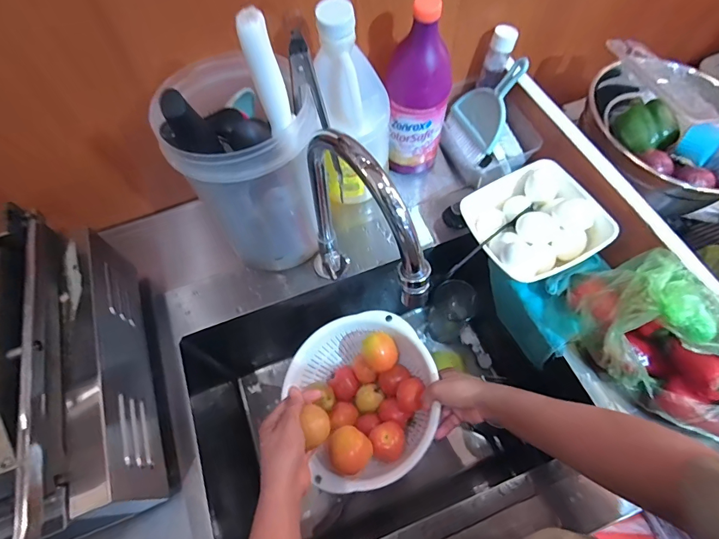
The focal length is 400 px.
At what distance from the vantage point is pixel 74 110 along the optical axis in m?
0.47

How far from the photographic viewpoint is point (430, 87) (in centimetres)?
50.2

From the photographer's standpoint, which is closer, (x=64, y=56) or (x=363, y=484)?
(x=64, y=56)

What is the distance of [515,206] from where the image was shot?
0.55 meters

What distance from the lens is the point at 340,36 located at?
1.375ft

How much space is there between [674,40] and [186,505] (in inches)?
41.86

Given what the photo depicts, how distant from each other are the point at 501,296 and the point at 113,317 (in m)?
0.50

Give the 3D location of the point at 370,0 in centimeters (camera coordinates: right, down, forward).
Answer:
(1.3, -31.9, 47.6)

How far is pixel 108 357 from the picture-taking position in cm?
41.7

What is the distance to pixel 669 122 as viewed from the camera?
1.770 feet

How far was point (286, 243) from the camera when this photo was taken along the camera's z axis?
532mm

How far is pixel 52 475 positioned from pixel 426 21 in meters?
0.57

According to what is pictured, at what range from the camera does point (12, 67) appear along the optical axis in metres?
0.41

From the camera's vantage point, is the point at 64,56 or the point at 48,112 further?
the point at 48,112

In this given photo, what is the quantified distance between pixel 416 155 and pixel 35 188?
0.52 m

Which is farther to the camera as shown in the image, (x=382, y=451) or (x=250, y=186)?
(x=382, y=451)

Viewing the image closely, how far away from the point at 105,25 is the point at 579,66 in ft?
2.48

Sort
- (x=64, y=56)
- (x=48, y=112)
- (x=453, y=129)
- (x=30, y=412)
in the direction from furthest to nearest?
(x=453, y=129) → (x=48, y=112) → (x=64, y=56) → (x=30, y=412)

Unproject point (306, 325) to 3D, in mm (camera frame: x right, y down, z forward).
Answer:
(-107, 114, 814)

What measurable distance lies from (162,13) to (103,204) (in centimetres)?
28.3

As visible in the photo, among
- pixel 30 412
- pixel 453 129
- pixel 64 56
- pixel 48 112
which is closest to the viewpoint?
pixel 30 412

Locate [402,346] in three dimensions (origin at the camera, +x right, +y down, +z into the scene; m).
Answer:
(0.064, 0.114, 0.593)

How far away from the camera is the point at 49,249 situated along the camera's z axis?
43.3cm
